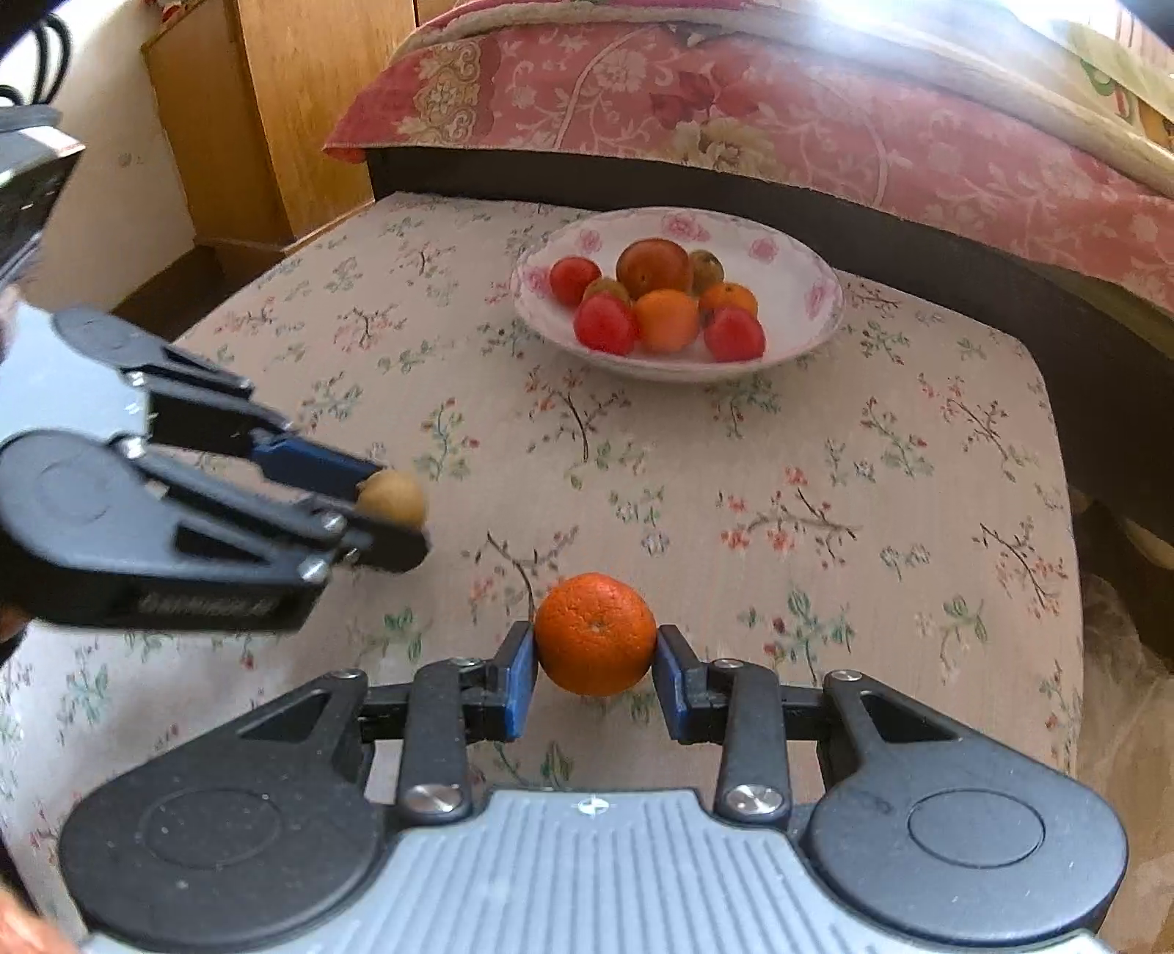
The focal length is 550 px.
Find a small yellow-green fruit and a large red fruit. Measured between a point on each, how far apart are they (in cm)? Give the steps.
Small yellow-green fruit: pixel (389, 494), depth ~ 18.0 cm
Large red fruit: pixel (605, 326), depth ~ 24.8 cm
Offset in the image plane ~ 11.1 cm
Depth offset = 24.8 - 18.0 = 6.8 cm
Distance = sqrt(offset in the image plane**2 + depth offset**2) = sqrt(11.1**2 + 6.8**2) = 13.0 cm
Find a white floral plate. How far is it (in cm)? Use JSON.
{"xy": [792, 282], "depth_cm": 28.9}
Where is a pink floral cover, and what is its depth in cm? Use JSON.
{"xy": [670, 91], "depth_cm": 30.7}
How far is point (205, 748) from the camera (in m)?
0.056
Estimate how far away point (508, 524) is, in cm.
21.8
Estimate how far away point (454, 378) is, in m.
0.276
